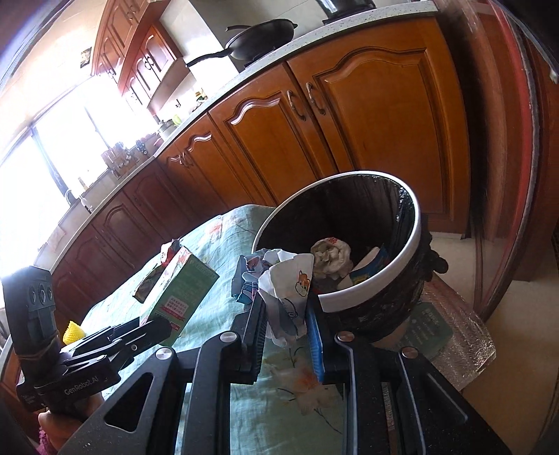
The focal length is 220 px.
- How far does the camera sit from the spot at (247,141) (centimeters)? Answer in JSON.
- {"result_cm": 82.1}
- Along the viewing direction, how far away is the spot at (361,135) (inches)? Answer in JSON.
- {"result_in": 22.4}
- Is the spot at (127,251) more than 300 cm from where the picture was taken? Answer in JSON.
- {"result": false}
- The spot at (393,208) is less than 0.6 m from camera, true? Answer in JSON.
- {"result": true}
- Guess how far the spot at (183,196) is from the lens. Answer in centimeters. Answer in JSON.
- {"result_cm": 161.3}
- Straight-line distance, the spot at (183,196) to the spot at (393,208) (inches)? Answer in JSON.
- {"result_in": 66.8}
